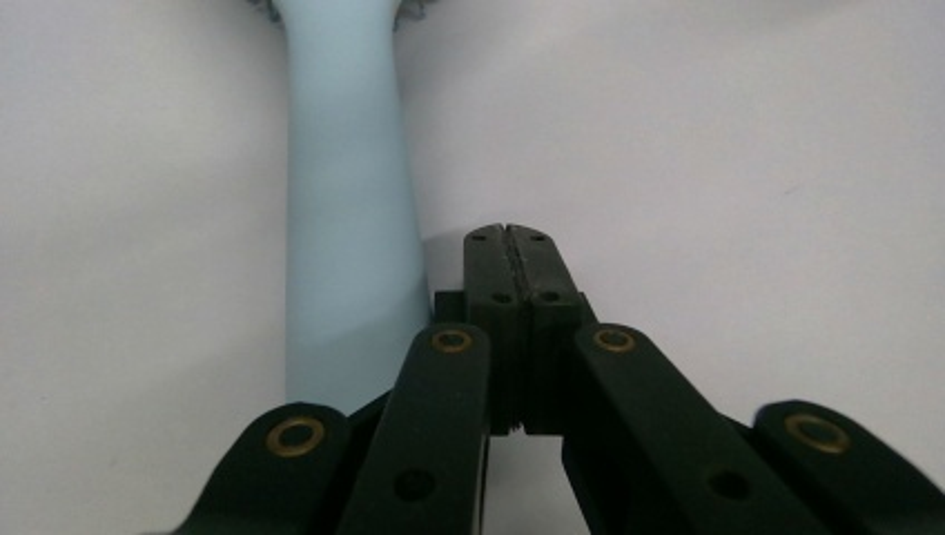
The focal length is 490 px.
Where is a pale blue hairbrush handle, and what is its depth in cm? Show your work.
Pixel: (355, 286)
Edge pixels: (287, 207), (412, 203)
Size in pixels = sqrt((412 - 287)**2 + (207 - 203)**2) = 125 px
Real size ~ 2.5 cm
Depth = focal length * real size / size in pixels = 490 * 2.5 / 125 = 9.8 cm
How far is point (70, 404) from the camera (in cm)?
10.1
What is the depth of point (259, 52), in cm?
12.2
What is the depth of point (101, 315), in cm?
10.5
